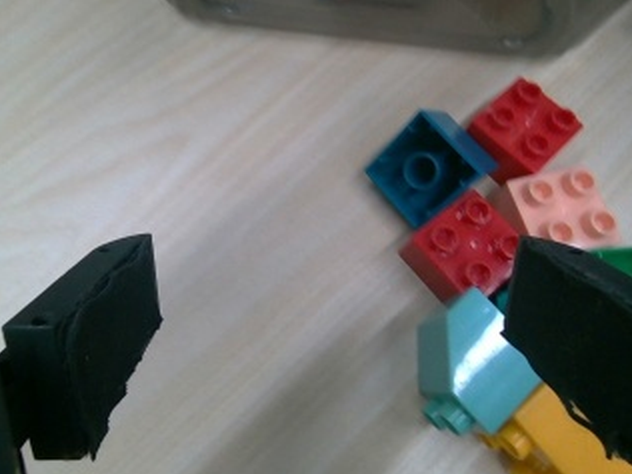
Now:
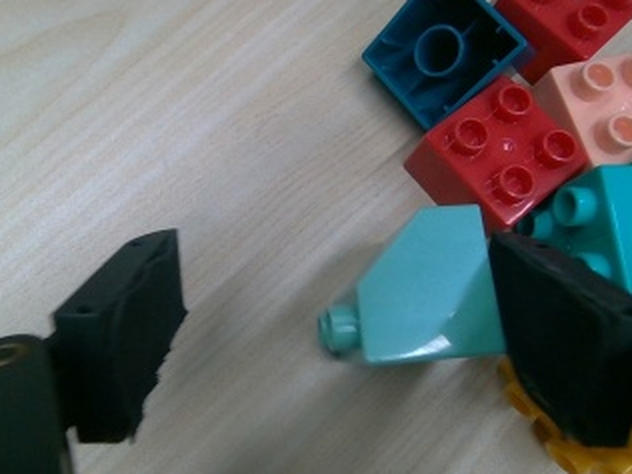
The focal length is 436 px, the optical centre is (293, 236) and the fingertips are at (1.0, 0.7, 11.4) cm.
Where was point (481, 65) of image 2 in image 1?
[453, 181]
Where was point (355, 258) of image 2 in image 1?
[363, 328]
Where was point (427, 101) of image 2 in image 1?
[415, 202]
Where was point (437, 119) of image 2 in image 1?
[421, 219]
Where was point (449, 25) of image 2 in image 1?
[427, 152]
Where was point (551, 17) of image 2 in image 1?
[507, 141]
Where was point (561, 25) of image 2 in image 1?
[515, 147]
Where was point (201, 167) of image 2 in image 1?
[244, 257]
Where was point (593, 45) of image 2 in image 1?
[538, 163]
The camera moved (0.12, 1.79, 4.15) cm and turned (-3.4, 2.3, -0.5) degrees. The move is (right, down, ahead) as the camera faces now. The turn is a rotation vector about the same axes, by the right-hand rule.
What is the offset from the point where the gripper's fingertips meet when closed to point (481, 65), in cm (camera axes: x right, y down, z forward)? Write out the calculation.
Same point in image 1: (453, 181)
Lens distortion: small
Corrected for the turn = (453, 181) rotated by (3.4, -2.3, 0.5) degrees = (435, 157)
Parallax in y = 157 - 65 = 92 px
Pixels from centre = 157 - 236 = -79 px
Depth = (focal length * move down - pixels from centre * move ahead) / parallax = (436 * 1.79 - (-79) * 4.15) / 92 = (780.44 - (-327.85)) / 92 = 1108.29 / 92 = 12.0 cm
Right of the camera = (x - centre x) * depth / focal length = (481 - 293) * 12.0 / 436 = 5.2 cm
Down from the camera = (y - centre y) * depth / focal length = (65 - 236) * 12.0 / 436 = -4.7 cm
Offset = (right, down, depth) - fingertips = (5.2, -4.7, 12.0) - (1.0, 0.7, 11.4) = (4.2, -5.4, 0.6) cm
Between the fingers? no
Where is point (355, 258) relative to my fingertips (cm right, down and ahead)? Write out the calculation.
Same point in image 1: (363, 328)
Lens distortion: small
Corrected for the turn = (363, 328) rotated by (3.4, -2.3, 0.5) degrees = (344, 301)
Parallax in y = 301 - 258 = 43 px
Pixels from centre = 301 - 236 = 65 px
Depth = (focal length * move down - pixels from centre * move ahead) / parallax = (436 * 1.79 - 65 * 4.15) / 43 = (780.44 - 269.75) / 43 = 510.69 / 43 = 11.9 cm
Right of the camera = (x - centre x) * depth / focal length = (355 - 293) * 11.9 / 436 = 1.7 cm
Down from the camera = (y - centre y) * depth / focal length = (258 - 236) * 11.9 / 436 = 0.6 cm
Offset = (right, down, depth) - fingertips = (1.7, 0.6, 11.9) - (1.0, 0.7, 11.4) = (0.7, -0.1, 0.5) cm
Between the fingers? maybe
